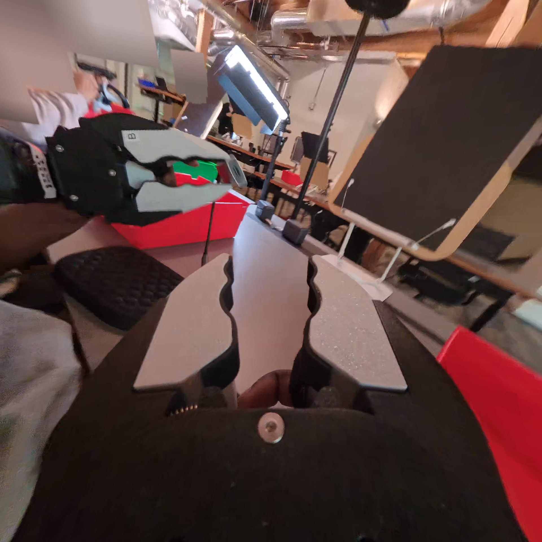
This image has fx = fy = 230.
Q: Given the table located at x=264, y=308 and the black board located at x=439, y=152, return the one farther from the camera.
A: the black board
Q: What's the distance from my viewpoint to the spot at pixel x=110, y=76? Round it.
A: 102 cm
Q: the spot at pixel x=458, y=359 vs the spot at pixel x=344, y=172, which is further away
A: the spot at pixel x=344, y=172
